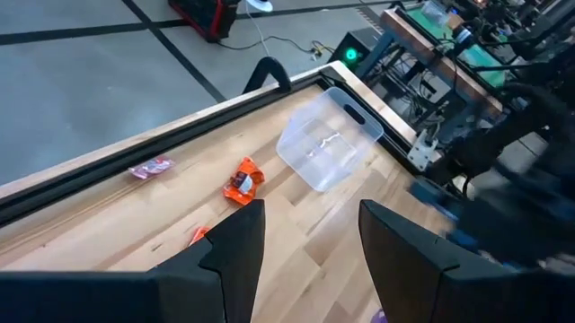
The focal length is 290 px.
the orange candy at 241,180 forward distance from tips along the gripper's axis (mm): 290
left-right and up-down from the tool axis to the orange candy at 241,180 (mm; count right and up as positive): (-80, -111)
